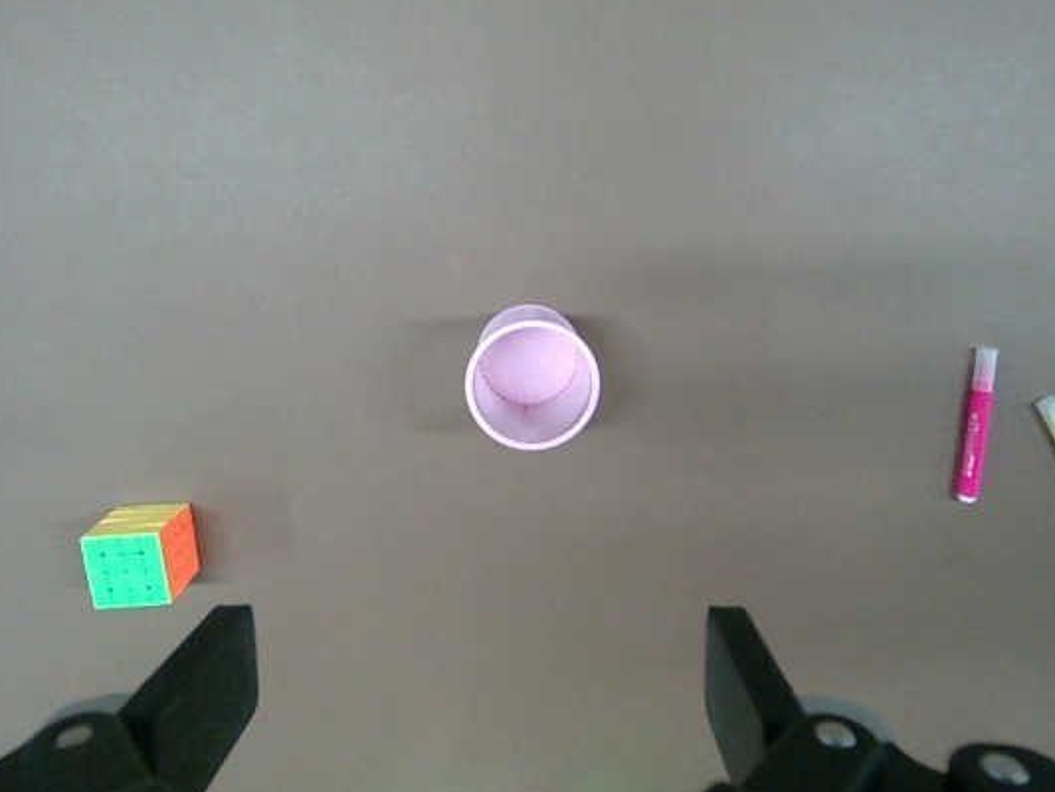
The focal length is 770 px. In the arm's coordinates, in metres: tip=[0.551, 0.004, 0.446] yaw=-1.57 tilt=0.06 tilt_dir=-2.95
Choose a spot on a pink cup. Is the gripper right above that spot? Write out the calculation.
Pink cup: at (531, 369)
Where the gripper would land: (511, 364)
Offset right in the picture ≈ 0.016 m
Offset up in the picture ≈ -0.004 m
Picture right, in the arm's axes = (cos(yaw), sin(yaw)) = (cos(-1.57), sin(-1.57)) = (0.001, -1.000)
Picture up, in the arm's axes = (-sin(yaw), cos(yaw)) = (1.000, 0.001)
Move = offset right × picture right + offset up × picture up = 0.016 × (0.001, -1.000) + (-0.004) × (1.000, 0.001) = (-0.004, -0.016) m
Goal = tip + move = (0.551, 0.004) + (-0.004, -0.016) = (0.547, -0.012) m
Length of the move = √((-0.004)² + (-0.016)²) = 0.016 m
Lined up (within 0.02 m)? 0.016 < 0.02, so yes
